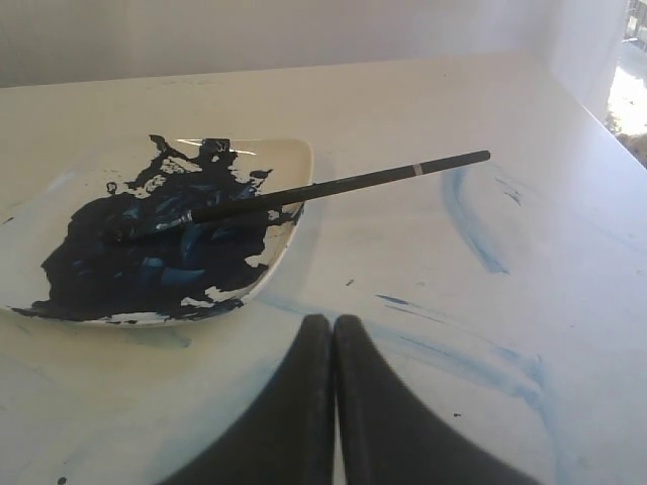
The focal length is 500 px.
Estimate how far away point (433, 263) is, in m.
0.37
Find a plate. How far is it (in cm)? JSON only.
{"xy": [64, 272], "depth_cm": 38.0}
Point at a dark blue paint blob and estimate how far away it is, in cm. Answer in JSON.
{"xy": [99, 278], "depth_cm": 37.1}
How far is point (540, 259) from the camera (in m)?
0.36
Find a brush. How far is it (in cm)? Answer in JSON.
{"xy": [131, 229], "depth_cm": 41.5}
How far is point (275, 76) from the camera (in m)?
0.70
